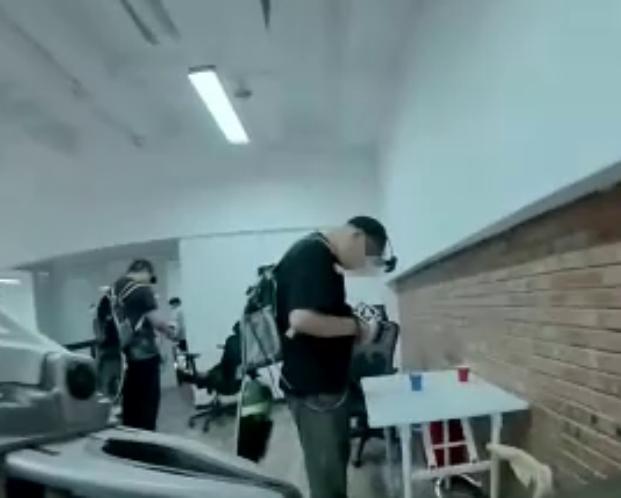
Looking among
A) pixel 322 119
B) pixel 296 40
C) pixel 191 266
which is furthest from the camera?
pixel 191 266

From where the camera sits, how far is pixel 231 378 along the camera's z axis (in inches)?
140.49

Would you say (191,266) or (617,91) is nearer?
(617,91)

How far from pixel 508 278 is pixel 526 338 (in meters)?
0.281

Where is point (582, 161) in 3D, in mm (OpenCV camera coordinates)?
(605, -246, 683)

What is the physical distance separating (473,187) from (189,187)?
12.228 feet

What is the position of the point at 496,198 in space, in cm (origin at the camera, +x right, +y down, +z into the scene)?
(63.9, -20.8, 116.1)

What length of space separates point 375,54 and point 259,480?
319.0cm

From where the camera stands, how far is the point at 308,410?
1287 millimetres

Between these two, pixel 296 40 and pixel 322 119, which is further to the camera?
pixel 322 119

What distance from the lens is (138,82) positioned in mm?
3325

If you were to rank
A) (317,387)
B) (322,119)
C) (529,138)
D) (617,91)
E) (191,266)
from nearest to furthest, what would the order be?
(617,91) < (529,138) < (317,387) < (322,119) < (191,266)

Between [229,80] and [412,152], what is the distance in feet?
5.770

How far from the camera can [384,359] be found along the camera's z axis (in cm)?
265.0

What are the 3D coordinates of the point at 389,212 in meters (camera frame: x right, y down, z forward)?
(0.735, -0.361, 3.398)

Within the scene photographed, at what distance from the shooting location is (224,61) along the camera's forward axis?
9.976 feet

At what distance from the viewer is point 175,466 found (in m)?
0.148

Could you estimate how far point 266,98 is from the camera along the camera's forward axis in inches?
141.55

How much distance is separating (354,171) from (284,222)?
3.287ft

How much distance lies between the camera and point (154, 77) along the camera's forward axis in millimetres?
3275

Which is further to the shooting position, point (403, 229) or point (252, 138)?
point (252, 138)

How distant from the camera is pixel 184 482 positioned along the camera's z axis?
0.103 metres

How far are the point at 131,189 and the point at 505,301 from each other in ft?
14.677
